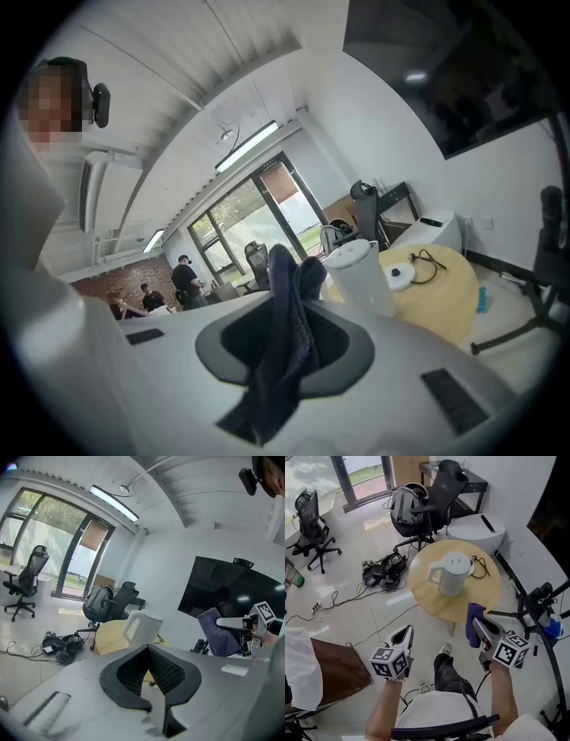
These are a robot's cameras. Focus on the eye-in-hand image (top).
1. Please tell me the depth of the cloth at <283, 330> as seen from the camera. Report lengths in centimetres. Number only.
8.0
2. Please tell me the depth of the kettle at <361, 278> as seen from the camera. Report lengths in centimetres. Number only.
28.2
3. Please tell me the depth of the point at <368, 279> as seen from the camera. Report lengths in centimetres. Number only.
27.9
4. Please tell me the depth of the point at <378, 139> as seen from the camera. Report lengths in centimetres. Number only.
107.4
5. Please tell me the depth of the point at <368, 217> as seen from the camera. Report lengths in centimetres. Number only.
113.6
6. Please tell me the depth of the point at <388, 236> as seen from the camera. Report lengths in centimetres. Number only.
120.8
